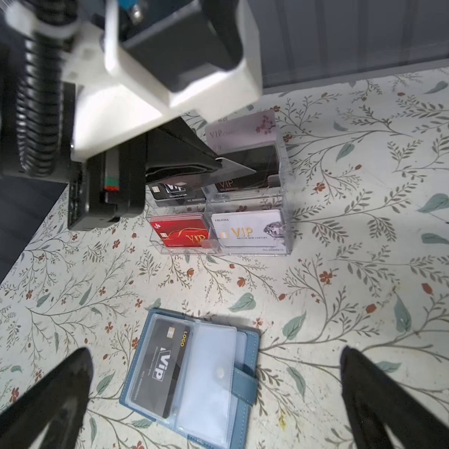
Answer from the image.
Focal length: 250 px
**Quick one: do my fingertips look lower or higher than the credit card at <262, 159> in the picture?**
lower

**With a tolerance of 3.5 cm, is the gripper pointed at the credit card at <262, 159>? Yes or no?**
no

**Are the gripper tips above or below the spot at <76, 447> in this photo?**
above

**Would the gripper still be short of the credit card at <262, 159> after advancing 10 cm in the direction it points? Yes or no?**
yes

